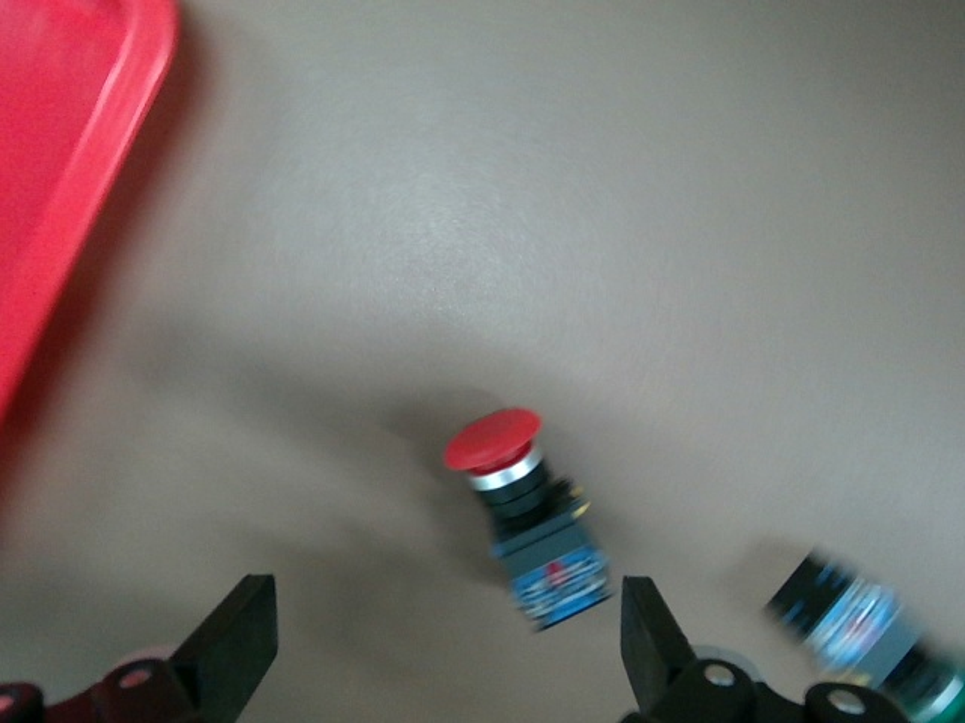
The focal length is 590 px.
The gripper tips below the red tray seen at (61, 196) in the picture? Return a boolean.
True.
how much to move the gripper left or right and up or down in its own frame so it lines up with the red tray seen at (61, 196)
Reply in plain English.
In the gripper frame, pointing the fingers straight at the red tray seen at (61, 196) calls for a shift of 128 mm left and 115 mm up.
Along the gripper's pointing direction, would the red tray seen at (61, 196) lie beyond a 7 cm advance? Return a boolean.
false
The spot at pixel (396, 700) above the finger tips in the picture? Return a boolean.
False.
